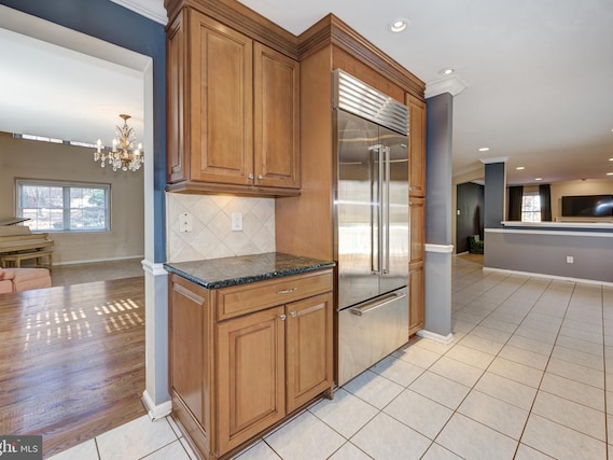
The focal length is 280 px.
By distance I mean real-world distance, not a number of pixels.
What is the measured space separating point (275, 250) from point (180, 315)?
0.89 meters

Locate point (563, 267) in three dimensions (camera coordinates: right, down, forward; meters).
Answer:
(4.98, 0.73, 5.21)

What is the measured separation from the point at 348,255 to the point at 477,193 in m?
10.6

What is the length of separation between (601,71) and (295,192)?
2.91m

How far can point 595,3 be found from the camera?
1.61 meters

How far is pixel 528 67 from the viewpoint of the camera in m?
2.33

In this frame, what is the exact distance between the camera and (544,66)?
231 cm

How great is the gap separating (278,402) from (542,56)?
3.19 m

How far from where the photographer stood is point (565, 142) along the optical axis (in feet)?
15.3

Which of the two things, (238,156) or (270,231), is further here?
(270,231)

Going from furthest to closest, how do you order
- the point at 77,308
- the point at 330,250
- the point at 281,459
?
the point at 77,308 > the point at 330,250 > the point at 281,459

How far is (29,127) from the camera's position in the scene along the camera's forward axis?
5073 millimetres

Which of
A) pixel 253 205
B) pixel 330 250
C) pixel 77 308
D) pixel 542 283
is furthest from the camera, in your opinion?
pixel 542 283

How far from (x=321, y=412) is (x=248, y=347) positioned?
0.76 m

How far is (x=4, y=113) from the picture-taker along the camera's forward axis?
14.5 feet

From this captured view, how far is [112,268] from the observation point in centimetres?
659

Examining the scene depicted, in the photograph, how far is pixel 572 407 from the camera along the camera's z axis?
1754 mm

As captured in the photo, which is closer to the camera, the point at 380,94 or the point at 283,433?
the point at 283,433

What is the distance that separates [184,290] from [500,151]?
619 cm

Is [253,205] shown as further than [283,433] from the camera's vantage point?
Yes

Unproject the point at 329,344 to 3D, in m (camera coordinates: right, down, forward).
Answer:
(0.15, 0.75, 1.81)

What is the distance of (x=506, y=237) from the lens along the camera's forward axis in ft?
19.4

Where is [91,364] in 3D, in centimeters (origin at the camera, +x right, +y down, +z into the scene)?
(-180, 113, 235)
